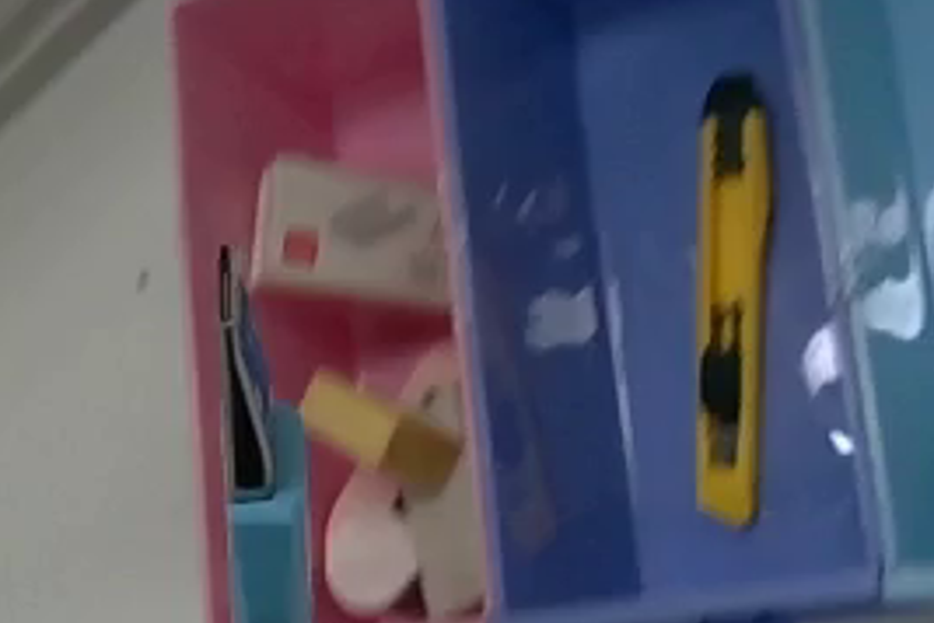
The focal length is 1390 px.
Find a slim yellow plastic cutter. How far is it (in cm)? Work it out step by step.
Pixel: (732, 131)
Opposite edges: (728, 523), (738, 75)
Size in pixels = sqrt((738 - 728)**2 + (523 - 75)**2) = 448 px
Physical size ~ 10.3 cm
Depth = focal length * physical size / size in pixels = 1390 * 10.3 / 448 = 32.0 cm
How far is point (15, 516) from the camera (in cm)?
45.8
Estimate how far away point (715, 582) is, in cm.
31.5
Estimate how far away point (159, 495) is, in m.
0.42
